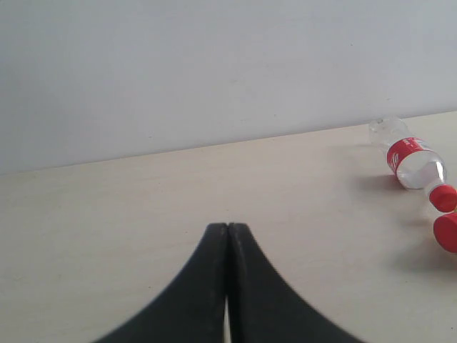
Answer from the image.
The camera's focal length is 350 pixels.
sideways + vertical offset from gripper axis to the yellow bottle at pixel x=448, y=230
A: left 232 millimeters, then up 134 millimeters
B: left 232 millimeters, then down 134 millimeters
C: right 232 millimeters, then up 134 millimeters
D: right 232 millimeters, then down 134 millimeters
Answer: D: right 232 millimeters, then down 134 millimeters
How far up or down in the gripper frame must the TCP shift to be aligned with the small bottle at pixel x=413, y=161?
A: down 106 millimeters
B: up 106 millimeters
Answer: A: down 106 millimeters
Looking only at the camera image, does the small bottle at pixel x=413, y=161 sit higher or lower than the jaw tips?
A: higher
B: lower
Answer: A: higher
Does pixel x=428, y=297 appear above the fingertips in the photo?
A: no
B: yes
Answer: A: no
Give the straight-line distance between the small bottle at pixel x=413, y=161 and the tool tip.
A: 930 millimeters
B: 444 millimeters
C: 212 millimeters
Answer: B: 444 millimeters
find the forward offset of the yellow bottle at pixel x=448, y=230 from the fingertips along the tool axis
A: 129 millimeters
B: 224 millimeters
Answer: B: 224 millimeters
